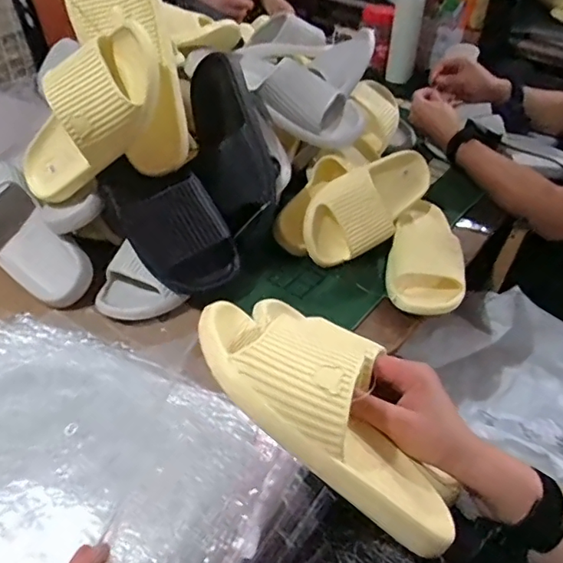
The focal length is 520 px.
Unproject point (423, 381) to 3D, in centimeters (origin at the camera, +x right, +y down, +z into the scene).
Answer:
(11.9, 8.5, 42.9)

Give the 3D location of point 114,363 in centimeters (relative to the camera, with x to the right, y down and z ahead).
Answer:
(-19.3, 9.7, 60.7)

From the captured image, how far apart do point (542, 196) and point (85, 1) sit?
758 millimetres

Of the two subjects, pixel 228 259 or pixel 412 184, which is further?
pixel 412 184

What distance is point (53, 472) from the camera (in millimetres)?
501

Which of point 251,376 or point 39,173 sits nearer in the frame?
point 251,376

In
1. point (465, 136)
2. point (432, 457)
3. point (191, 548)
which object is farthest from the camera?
point (465, 136)

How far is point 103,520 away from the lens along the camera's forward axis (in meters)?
0.467

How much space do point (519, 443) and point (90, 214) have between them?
0.666 meters

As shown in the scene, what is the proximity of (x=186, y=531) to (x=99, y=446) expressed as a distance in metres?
0.128

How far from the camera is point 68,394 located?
1.871 feet

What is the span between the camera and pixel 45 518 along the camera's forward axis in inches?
18.36

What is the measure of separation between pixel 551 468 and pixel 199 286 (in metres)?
0.535

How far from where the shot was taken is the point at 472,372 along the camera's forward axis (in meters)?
0.895

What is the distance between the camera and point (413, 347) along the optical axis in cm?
87.1

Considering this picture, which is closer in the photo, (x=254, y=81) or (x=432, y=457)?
(x=432, y=457)

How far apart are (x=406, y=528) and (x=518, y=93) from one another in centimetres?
110.8

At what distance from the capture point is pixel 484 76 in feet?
3.567

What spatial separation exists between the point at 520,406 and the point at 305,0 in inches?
55.38

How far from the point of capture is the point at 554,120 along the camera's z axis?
4.034 ft

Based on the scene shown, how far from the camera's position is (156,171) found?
2.233 ft

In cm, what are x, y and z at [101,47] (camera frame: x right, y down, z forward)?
(-19.7, -25.5, 60.4)

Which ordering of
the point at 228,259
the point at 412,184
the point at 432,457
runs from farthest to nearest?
1. the point at 412,184
2. the point at 228,259
3. the point at 432,457
